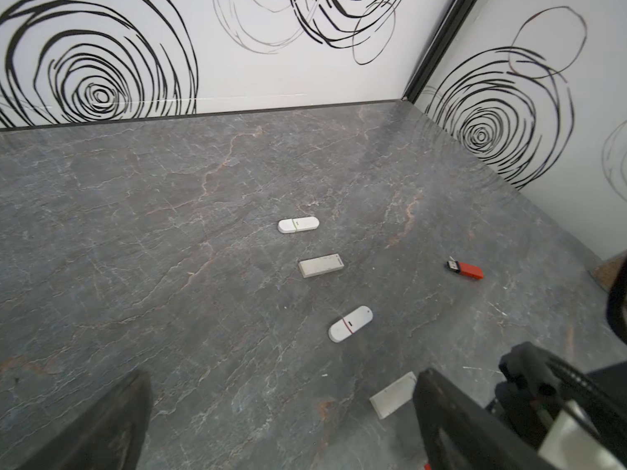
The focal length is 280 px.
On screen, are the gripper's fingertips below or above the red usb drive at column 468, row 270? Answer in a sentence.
In the camera image, the gripper's fingertips are below the red usb drive at column 468, row 270.
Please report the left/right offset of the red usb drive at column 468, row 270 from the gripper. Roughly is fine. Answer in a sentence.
To line the gripper up with the red usb drive at column 468, row 270, it needs to move 27 cm to the right.
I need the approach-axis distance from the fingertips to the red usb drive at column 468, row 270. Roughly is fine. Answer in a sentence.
The approach depth from the fingertips to the red usb drive at column 468, row 270 is about 27 cm.
